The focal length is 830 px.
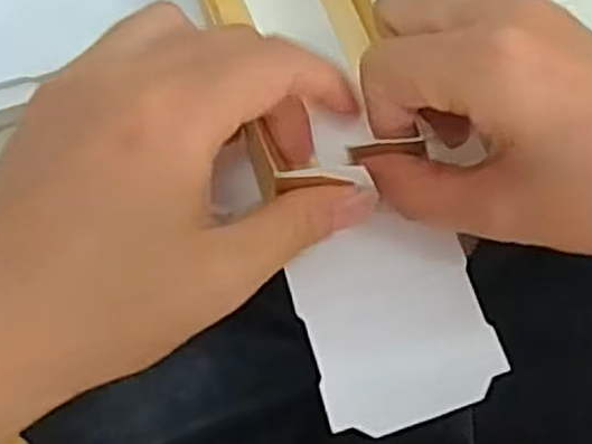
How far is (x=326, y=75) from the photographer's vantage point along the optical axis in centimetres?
22.9

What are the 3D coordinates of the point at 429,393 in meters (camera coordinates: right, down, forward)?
(0.038, 0.048, 0.235)

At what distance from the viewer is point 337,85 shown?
0.233 meters

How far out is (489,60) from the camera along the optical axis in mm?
200

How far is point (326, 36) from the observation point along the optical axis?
0.941 ft

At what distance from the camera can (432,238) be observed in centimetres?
25.0

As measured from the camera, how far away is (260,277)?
226 millimetres

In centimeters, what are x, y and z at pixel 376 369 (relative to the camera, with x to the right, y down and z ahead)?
(2.4, 4.2, 23.9)

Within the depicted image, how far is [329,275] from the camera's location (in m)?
0.251

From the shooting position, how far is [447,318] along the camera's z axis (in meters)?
0.242

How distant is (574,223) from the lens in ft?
0.707

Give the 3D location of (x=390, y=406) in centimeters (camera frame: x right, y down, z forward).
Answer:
(2.7, 5.1, 23.4)

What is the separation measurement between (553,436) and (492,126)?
0.215m
